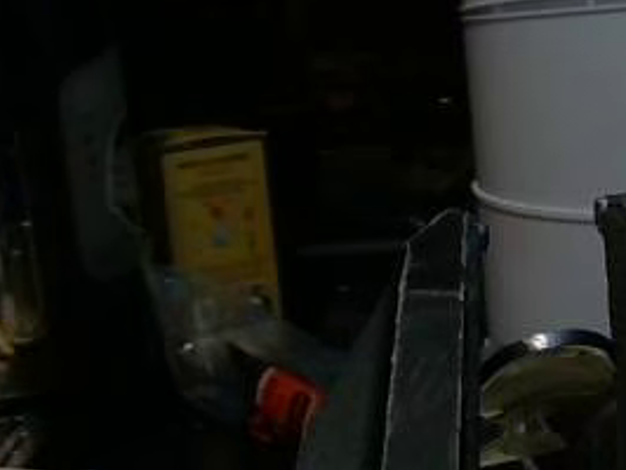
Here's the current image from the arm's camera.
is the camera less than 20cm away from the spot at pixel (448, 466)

Yep

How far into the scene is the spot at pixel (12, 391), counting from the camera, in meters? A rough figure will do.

Roughly 0.48m.

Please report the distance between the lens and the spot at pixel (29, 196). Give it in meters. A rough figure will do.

About 0.47m.

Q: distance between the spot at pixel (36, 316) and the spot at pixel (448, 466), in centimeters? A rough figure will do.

Estimated: 43cm.

